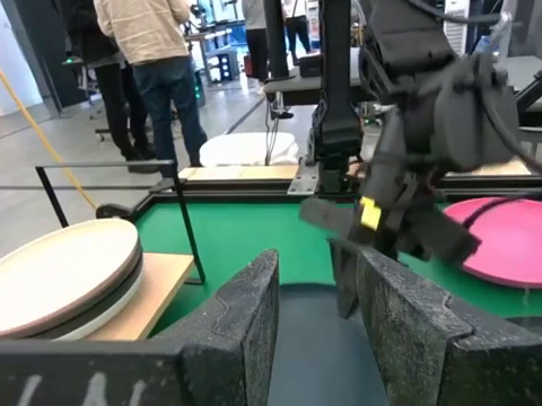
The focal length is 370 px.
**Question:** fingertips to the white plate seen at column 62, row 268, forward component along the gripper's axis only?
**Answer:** Roughly 290 mm ahead of the tips.

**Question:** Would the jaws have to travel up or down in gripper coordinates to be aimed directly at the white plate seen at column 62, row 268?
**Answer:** Shift down.

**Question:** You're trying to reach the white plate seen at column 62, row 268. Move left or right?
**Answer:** Looks like left.

